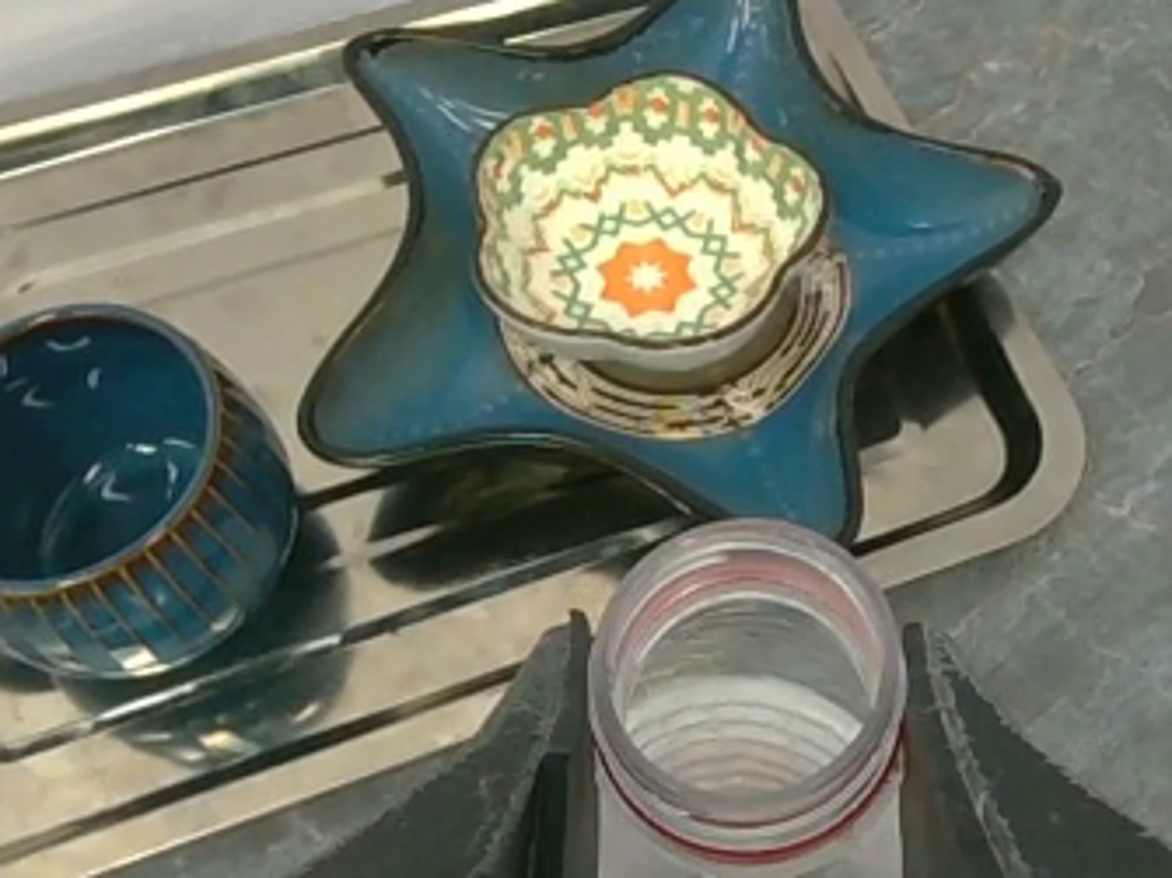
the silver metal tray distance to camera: 44 cm
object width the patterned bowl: 9 cm
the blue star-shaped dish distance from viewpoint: 37 cm
